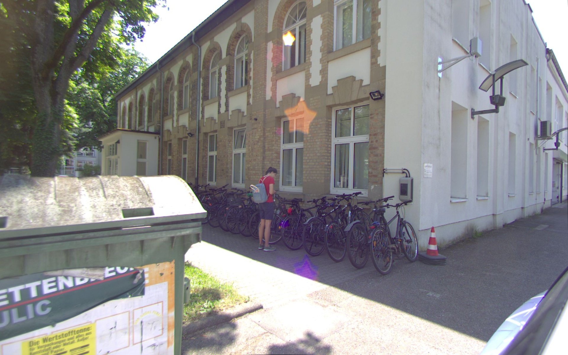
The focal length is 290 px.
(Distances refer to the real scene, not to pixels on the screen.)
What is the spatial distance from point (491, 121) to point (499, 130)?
586 millimetres

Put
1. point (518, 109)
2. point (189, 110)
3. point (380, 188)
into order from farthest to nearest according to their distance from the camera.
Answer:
point (189, 110) → point (518, 109) → point (380, 188)

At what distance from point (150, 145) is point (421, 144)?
15.2m

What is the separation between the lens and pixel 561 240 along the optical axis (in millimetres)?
7600

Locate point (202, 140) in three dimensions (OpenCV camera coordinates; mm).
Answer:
(-3457, -1425, 13104)

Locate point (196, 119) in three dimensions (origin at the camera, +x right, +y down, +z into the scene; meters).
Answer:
(-3.79, -2.38, 13.31)

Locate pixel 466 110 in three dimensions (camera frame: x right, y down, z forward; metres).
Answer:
(4.83, -1.60, 7.63)

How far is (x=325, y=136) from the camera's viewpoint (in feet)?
25.5

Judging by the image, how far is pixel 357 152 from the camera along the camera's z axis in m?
7.88

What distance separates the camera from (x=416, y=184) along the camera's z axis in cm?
584

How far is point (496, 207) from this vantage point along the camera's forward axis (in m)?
9.25

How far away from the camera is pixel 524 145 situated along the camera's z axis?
1214cm

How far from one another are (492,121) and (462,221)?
373 centimetres

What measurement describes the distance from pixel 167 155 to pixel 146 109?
174 inches

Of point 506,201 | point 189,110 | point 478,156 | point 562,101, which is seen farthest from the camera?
point 562,101

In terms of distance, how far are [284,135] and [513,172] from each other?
9.25 meters

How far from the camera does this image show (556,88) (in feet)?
62.4

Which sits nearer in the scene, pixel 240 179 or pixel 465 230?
pixel 465 230

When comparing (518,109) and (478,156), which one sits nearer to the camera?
(478,156)

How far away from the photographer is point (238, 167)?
468 inches

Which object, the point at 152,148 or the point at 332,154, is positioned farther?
the point at 152,148

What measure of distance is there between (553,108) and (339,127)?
63.5ft

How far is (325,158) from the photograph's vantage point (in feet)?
25.5
